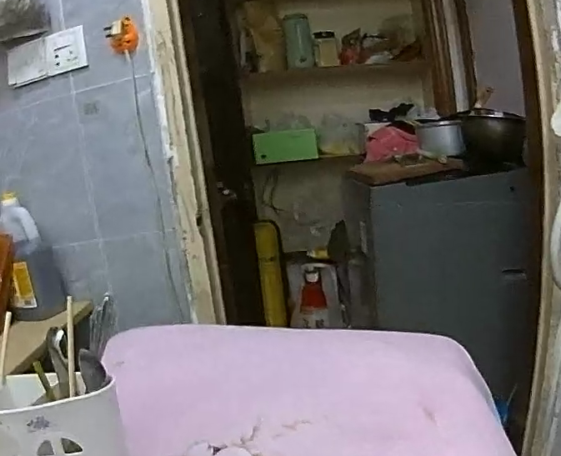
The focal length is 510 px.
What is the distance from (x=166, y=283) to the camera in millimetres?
982

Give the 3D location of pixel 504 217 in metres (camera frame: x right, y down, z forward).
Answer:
(0.593, -0.055, 1.279)

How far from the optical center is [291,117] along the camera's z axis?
7.317 feet

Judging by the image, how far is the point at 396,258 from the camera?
1.30m

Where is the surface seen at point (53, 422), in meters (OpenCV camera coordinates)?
(-0.160, 0.131, 0.315)

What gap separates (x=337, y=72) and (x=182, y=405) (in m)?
1.85

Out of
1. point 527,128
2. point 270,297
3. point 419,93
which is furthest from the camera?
point 419,93

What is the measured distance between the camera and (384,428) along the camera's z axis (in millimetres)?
452

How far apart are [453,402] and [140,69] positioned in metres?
0.77

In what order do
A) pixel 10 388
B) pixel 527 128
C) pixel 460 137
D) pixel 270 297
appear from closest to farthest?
1. pixel 10 388
2. pixel 527 128
3. pixel 460 137
4. pixel 270 297

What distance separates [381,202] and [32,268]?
2.695ft

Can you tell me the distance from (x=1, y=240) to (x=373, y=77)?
5.702 ft

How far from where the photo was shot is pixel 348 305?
1.92 meters

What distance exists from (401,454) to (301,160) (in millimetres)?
1755

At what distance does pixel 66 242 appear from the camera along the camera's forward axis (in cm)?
97.4

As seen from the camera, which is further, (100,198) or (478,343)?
(478,343)

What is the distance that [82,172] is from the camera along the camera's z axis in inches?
37.19

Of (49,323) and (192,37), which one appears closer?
(49,323)

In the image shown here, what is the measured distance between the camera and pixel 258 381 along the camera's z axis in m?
0.57

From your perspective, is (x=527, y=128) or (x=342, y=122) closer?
(x=527, y=128)

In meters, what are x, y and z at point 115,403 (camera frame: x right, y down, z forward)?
(-0.120, 0.124, 0.343)

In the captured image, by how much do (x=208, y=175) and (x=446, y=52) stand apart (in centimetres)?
140.9

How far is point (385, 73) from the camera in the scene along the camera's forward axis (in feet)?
7.12
